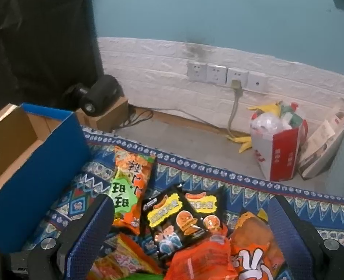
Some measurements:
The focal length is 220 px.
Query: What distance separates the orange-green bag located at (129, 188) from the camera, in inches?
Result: about 14.1 inches
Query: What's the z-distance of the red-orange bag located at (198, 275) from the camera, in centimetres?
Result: about 18.8 centimetres
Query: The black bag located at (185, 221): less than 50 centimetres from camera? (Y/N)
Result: Y
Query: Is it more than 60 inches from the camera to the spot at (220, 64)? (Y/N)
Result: N
